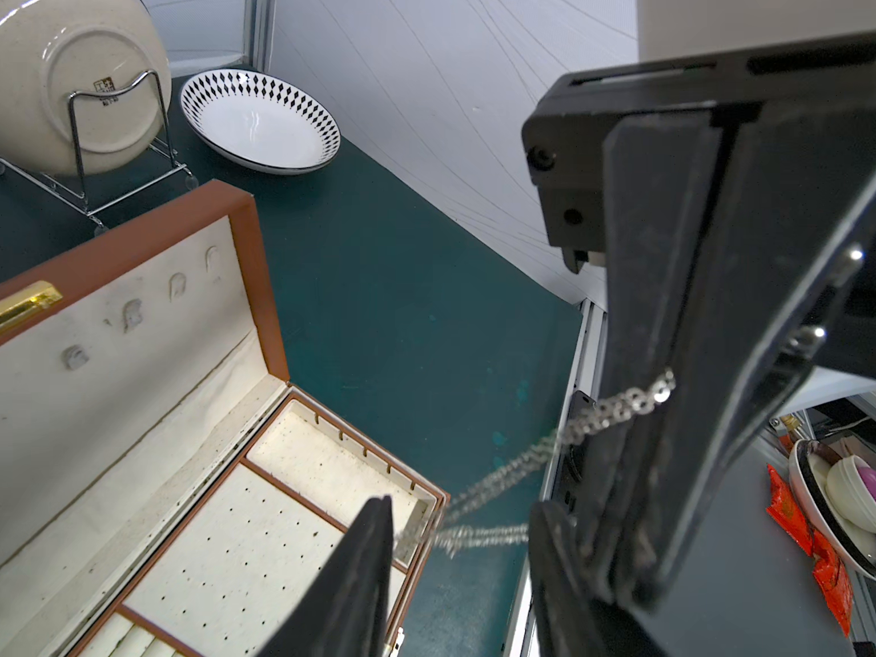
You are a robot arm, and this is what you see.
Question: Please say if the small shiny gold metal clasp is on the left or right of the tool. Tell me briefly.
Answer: My answer: left.

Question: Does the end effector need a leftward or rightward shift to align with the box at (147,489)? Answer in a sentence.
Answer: The answer is left.

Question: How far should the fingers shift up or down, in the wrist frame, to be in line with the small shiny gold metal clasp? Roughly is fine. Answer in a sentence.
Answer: Offset is 2 centimeters up.

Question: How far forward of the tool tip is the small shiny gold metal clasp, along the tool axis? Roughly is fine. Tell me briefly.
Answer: 6 centimeters ahead.

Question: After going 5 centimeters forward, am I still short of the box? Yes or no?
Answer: Yes.

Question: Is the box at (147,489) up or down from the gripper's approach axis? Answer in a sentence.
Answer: Move down.

